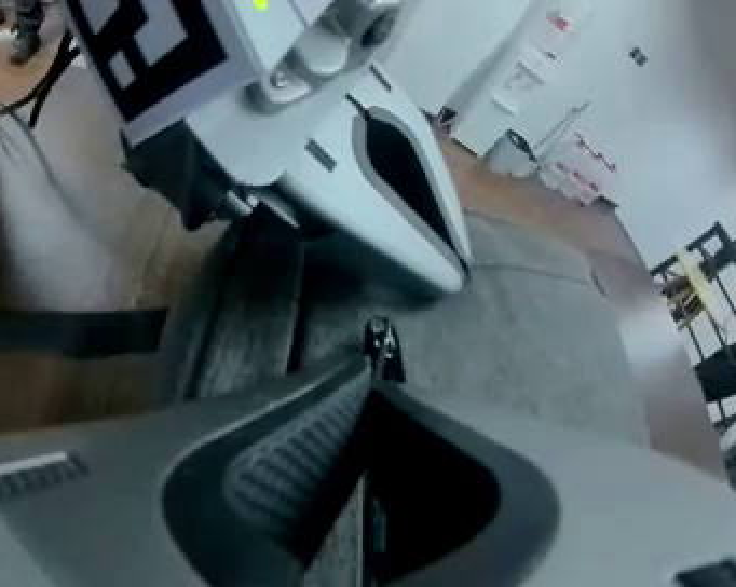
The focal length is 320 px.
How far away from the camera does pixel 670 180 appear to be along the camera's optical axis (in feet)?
9.590

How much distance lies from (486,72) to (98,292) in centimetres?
249.5

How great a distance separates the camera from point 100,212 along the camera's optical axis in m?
0.213

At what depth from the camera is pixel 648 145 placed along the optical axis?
98.33 inches

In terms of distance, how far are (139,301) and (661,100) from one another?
3.868m

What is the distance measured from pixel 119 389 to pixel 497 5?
7.820 feet

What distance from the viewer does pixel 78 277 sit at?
0.192 meters

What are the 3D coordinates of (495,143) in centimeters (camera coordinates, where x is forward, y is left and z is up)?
(221.7, -100.8, 112.8)

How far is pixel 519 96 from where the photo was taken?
1839mm

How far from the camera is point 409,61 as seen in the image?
1751mm

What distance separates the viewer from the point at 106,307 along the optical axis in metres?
0.197

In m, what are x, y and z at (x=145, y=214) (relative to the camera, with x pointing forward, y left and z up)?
(0.233, 0.185, 0.056)

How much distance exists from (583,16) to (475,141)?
1.192 m

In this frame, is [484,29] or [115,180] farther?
[484,29]

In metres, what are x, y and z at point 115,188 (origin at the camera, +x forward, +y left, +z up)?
(0.226, 0.217, 0.076)

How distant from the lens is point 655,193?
3086mm

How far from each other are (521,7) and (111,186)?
2392mm

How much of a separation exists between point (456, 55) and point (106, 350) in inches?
93.08

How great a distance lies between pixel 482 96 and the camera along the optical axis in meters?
1.905
